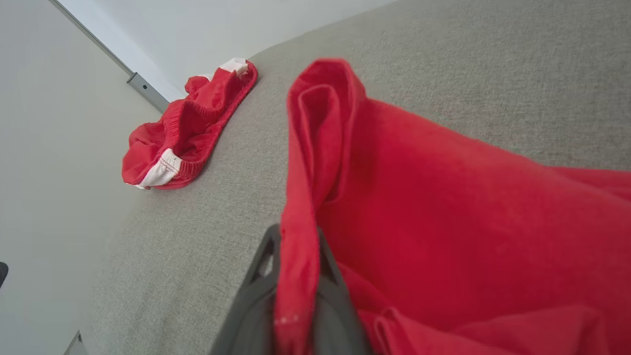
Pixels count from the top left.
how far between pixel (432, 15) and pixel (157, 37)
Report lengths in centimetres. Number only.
81.2
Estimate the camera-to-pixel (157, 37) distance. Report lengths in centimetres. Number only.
87.1
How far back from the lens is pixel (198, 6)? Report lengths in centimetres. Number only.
73.9
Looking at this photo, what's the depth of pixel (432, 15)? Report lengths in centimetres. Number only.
26.7
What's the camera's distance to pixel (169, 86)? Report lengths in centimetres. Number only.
102.3
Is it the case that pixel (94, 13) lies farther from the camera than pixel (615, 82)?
Yes.
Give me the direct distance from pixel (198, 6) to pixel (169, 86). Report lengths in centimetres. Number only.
35.4
